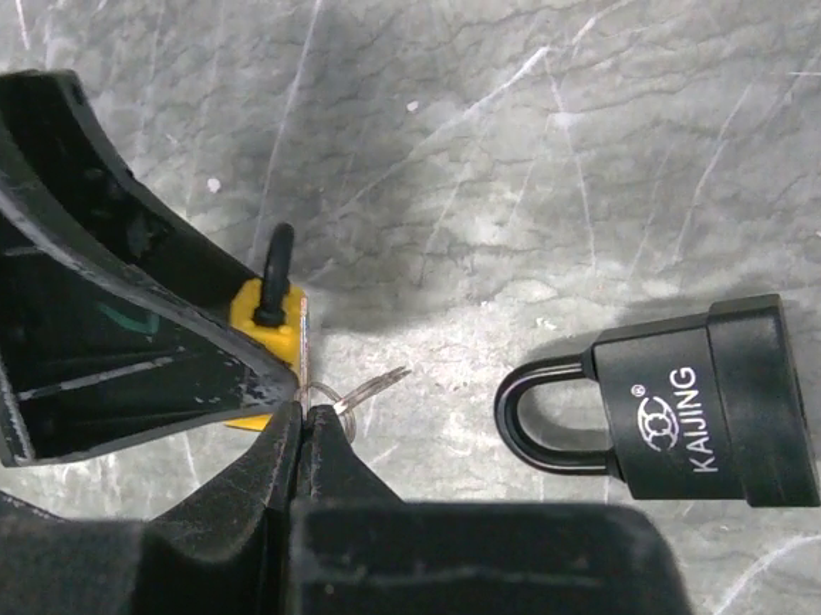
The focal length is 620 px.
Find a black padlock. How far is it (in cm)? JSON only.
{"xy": [696, 379], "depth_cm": 16.8}
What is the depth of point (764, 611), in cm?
20.0
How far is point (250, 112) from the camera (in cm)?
24.9
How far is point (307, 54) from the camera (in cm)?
22.9
